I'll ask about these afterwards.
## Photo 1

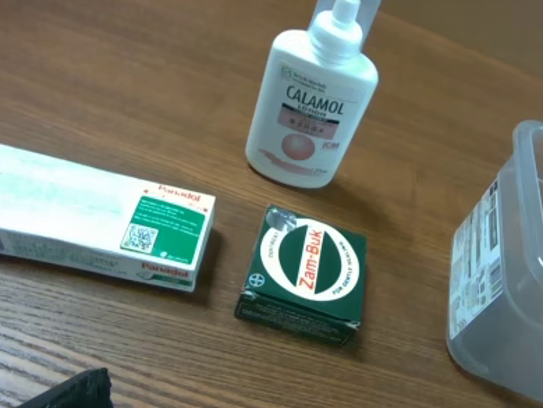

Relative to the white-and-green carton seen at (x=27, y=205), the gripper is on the right.
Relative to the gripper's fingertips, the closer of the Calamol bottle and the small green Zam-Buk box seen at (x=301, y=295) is the small green Zam-Buk box.
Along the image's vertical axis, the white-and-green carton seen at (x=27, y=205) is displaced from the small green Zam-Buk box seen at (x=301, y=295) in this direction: up.
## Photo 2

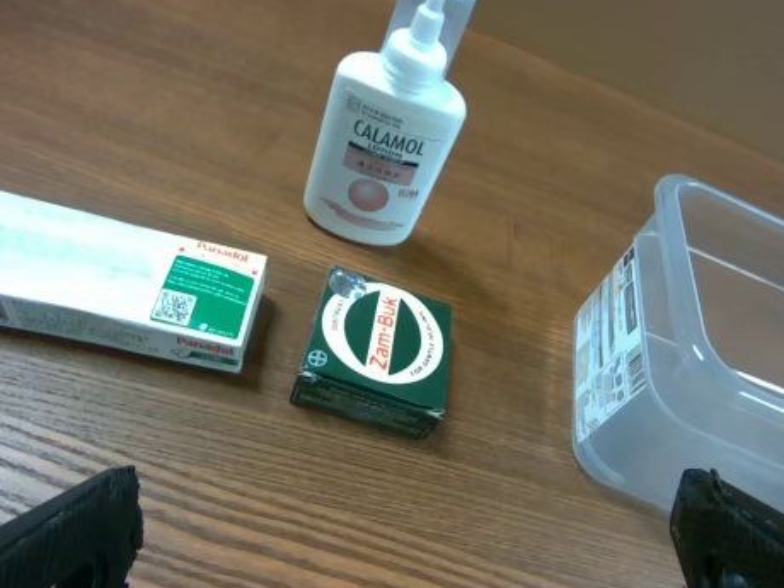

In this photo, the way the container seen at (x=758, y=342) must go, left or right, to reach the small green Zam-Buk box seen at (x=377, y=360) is left.
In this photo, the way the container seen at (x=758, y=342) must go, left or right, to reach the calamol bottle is left.
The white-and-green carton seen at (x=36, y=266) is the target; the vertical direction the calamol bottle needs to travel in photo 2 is down.
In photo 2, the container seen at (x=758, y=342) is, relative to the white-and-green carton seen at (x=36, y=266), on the right.
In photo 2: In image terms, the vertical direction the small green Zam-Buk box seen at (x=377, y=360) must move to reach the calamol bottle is up.
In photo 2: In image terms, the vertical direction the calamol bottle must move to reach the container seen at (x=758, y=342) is down.
